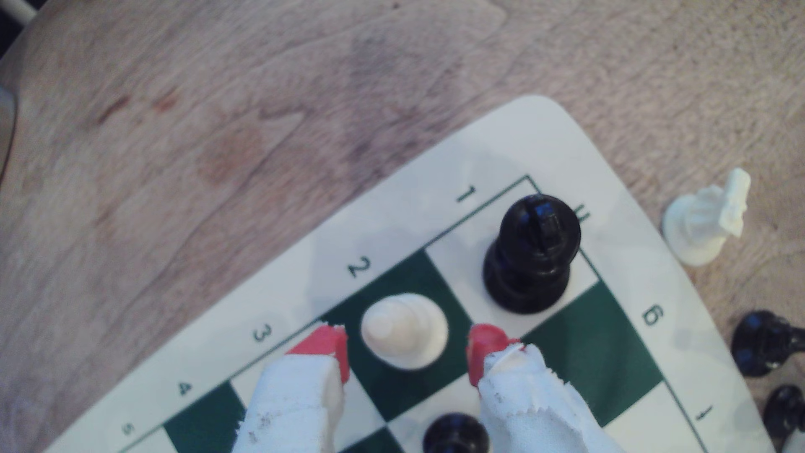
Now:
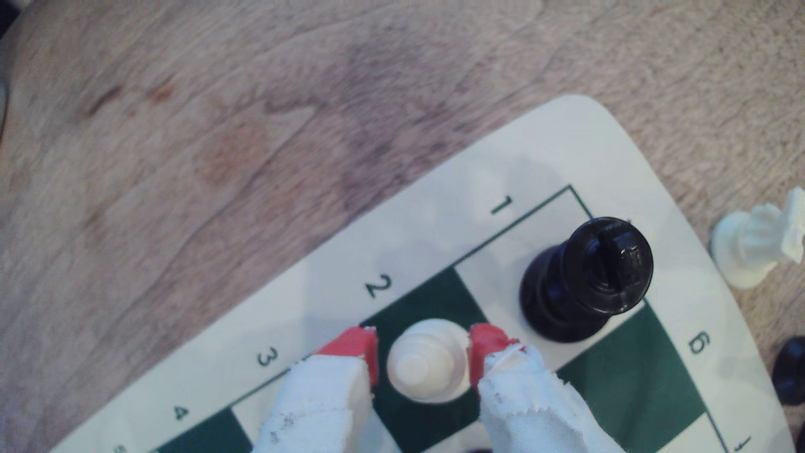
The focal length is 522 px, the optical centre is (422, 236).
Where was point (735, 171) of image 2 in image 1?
[686, 159]
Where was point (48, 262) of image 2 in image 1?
[61, 258]
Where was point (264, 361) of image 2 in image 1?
[260, 337]
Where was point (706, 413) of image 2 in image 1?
[663, 381]
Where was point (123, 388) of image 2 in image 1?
[132, 369]
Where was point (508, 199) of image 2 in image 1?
[472, 188]
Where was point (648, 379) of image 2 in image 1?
[605, 348]
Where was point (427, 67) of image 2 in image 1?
[402, 75]
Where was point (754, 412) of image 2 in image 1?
[715, 382]
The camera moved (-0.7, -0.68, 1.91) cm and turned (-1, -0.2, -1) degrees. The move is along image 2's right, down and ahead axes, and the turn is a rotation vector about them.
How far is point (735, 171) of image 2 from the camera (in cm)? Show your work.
In image 1: (686, 159)
Lens distortion: too large to triangulate
Depth by eye ≈ 12.8 cm
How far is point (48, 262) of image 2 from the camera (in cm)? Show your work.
In image 1: (61, 258)
Lens distortion: too large to triangulate
Depth by eye ≈ 15.7 cm
